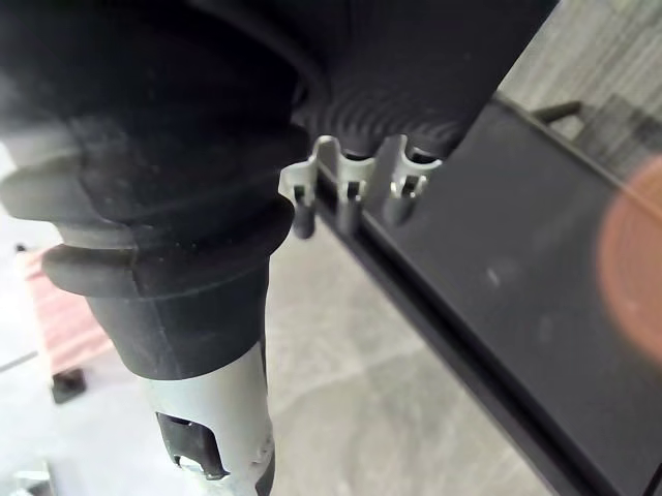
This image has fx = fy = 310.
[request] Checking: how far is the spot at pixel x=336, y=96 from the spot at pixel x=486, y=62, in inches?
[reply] 1.3
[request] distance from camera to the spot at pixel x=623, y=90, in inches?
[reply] 18.8
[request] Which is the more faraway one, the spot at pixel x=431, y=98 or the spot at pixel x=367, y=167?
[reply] spot at pixel x=367, y=167
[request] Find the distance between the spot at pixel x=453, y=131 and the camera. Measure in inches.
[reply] 3.7
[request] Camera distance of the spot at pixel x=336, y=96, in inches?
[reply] 3.0
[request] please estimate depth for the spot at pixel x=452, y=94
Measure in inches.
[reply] 3.0
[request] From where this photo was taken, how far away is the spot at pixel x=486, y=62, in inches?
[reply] 2.6
